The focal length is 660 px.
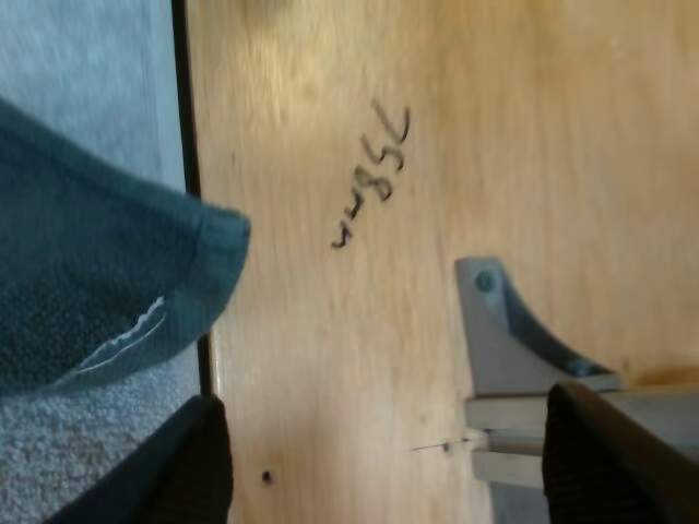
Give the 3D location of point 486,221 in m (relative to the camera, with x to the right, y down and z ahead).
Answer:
(0.046, -0.020, 0.250)

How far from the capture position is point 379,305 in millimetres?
221

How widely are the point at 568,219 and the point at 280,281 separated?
0.421 feet

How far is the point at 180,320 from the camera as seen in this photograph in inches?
7.47

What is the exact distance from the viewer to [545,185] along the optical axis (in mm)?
268

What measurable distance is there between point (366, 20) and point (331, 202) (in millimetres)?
73

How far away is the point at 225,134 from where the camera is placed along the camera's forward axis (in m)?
0.21

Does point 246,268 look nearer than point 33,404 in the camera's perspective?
No

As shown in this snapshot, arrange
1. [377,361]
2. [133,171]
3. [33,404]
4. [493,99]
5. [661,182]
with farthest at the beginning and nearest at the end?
[661,182]
[493,99]
[377,361]
[133,171]
[33,404]

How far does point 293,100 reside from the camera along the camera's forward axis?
0.22 m

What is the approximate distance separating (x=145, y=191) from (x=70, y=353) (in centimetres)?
5.0

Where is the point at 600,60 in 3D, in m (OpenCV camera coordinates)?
(0.105, -0.095, 0.298)

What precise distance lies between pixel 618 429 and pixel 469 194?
0.17 m

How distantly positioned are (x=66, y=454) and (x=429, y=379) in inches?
4.42

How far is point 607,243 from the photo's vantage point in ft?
0.91

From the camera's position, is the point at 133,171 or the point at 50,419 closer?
the point at 50,419

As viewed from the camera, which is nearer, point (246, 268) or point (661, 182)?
point (246, 268)

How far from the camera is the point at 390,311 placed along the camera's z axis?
222 millimetres

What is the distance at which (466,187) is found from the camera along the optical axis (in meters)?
0.25

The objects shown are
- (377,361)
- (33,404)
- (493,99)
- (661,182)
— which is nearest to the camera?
(33,404)

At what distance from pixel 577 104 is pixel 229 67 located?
0.500ft

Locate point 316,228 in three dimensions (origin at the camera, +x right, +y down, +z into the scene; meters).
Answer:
(-0.015, -0.015, 0.215)

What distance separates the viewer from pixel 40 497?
0.17 m
